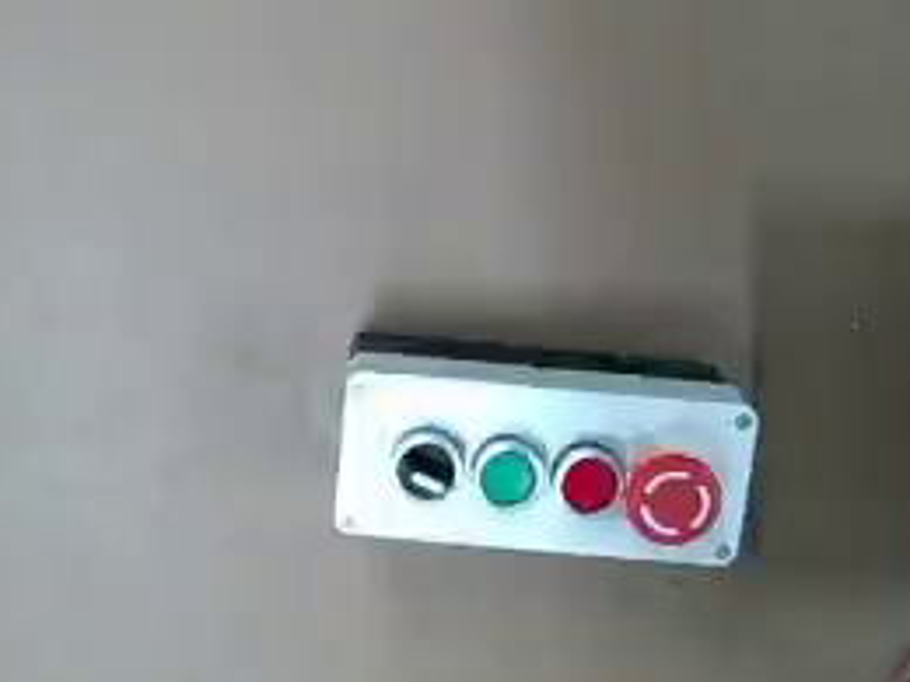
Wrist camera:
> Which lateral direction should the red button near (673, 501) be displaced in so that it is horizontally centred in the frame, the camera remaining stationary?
Left.
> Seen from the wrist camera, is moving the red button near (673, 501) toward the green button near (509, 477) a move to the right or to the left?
Left.
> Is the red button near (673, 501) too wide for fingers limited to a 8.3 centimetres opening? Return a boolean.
False
